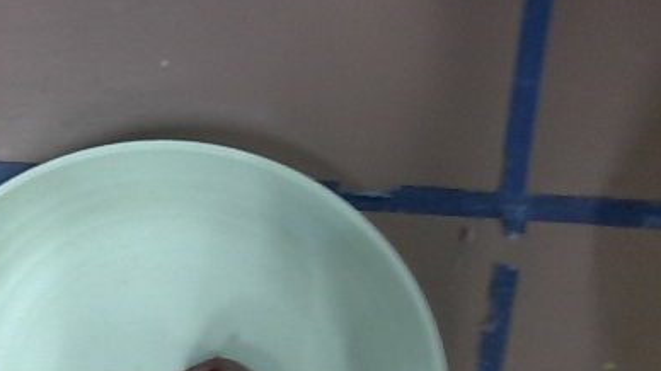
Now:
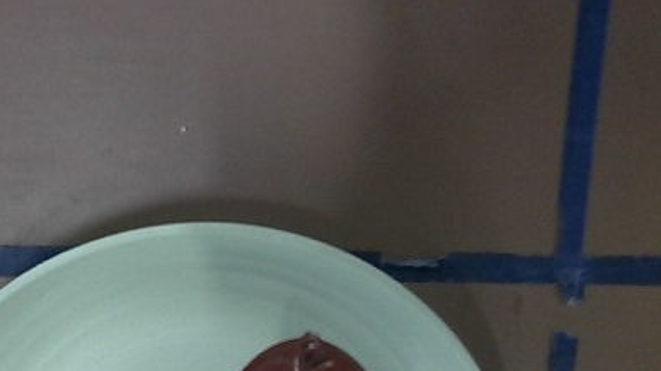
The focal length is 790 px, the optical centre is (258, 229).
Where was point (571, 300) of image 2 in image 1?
[513, 234]
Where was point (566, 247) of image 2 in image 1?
[510, 185]
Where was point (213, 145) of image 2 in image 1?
[189, 77]
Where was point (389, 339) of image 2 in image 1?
[340, 258]
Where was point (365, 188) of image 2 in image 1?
[325, 122]
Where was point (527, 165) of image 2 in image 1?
[474, 108]
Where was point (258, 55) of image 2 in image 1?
out of view
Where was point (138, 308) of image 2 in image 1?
[115, 221]
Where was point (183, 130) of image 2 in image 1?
[162, 62]
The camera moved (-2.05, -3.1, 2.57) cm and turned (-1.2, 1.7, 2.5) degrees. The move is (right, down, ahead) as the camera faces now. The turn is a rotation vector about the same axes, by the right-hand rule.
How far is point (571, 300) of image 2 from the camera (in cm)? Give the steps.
Same point in image 1: (513, 234)
Lens distortion: small
With the camera's turn undone = (513, 234) rotated by (1.2, -1.7, -2.5) degrees = (487, 207)
Shift in y = 207 - 300 = -93 px
Pixels from centre = 207 - 229 = -22 px
Depth = (focal length × move down - pixels from centre × move ahead) / shift = (790 × (-3.1) - (-22) × 2.57) / (-93) = (-2449 - (-56.54)) / (-93) = -2392.46 / (-93) = 25.7 cm
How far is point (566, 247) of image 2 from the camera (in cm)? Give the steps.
Same point in image 1: (510, 185)
Lens distortion: small
With the camera's turn undone = (510, 185) rotated by (1.2, -1.7, -2.5) degrees = (482, 158)
Shift in y = 158 - 247 = -89 px
Pixels from centre = 158 - 229 = -71 px
Depth = (focal length × move down - pixels from centre × move ahead) / shift = (790 × (-3.1) - (-71) × 2.57) / (-89) = (-2449 - (-182.47)) / (-89) = -2266.53 / (-89) = 25.5 cm
